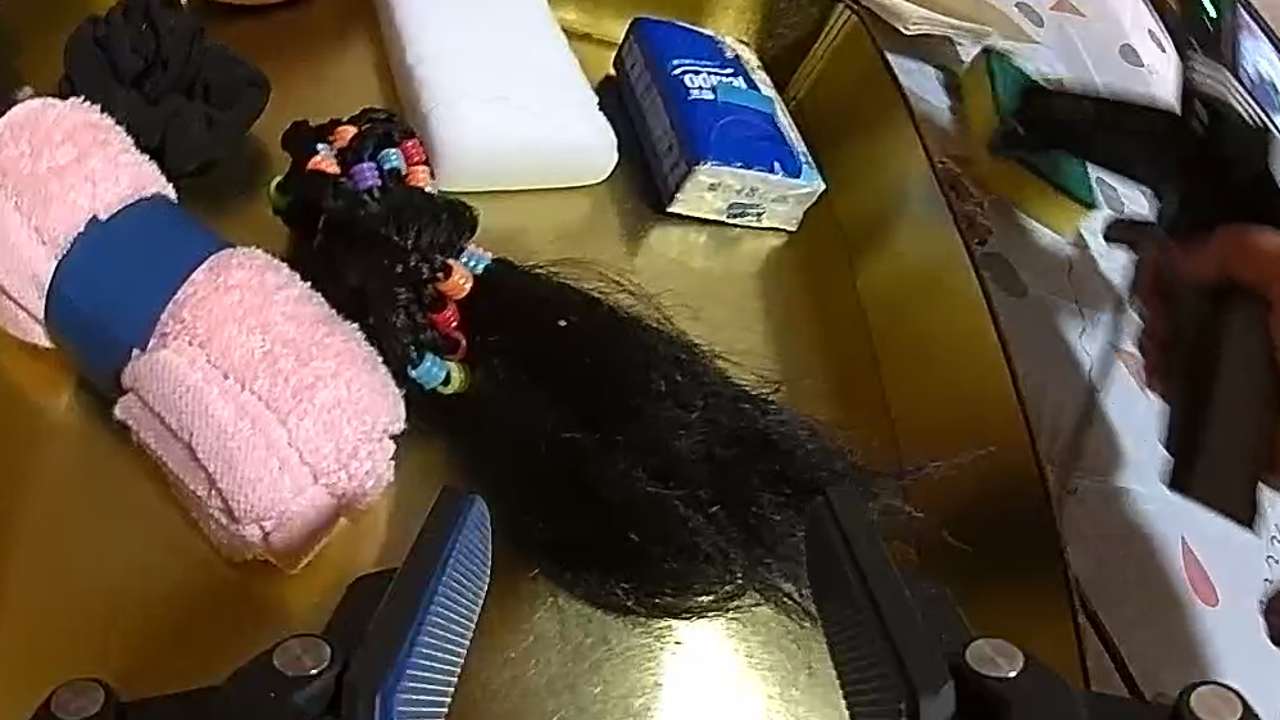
Operator: The pink towel located at (253, 395) is the target. Does the blue tissue pack located at (716, 135) need to go farther from the camera or closer to it to reach it? Pick one.
(1) farther
(2) closer
Robot: 2
Operator: Taking the blue tissue pack located at (716, 135) as the fixed target, in which direction, right or left, must the pink towel located at (253, 395) travel within the frame?
(1) right
(2) left
Robot: 1
Operator: On screen, must the blue tissue pack located at (716, 135) move down or up to reach the pink towel located at (253, 395)?
(1) up
(2) down
Robot: 2
